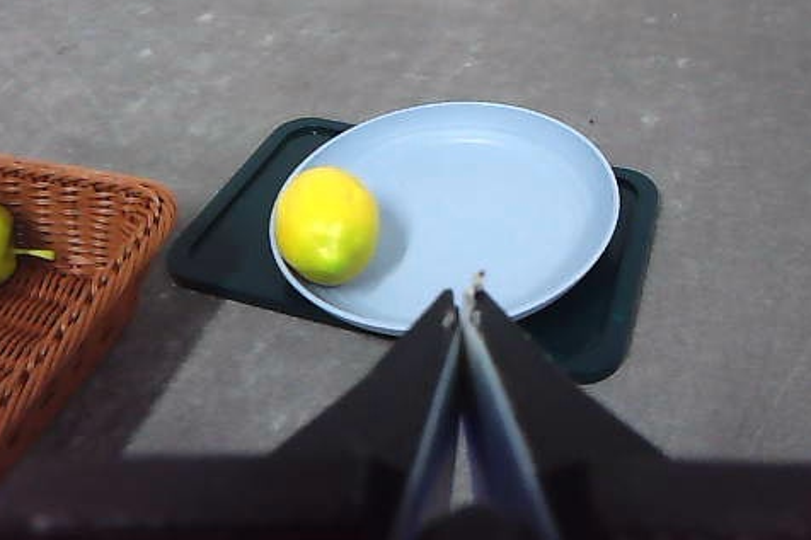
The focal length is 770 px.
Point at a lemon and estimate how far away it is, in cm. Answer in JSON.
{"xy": [326, 213], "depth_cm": 39.6}
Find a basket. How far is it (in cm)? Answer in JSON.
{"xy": [31, 367], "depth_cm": 32.3}
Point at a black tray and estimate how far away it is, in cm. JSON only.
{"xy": [220, 256], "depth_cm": 45.2}
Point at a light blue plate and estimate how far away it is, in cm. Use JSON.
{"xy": [493, 189], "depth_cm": 47.5}
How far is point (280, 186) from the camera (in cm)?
50.2
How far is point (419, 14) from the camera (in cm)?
68.5
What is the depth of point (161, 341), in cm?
41.1
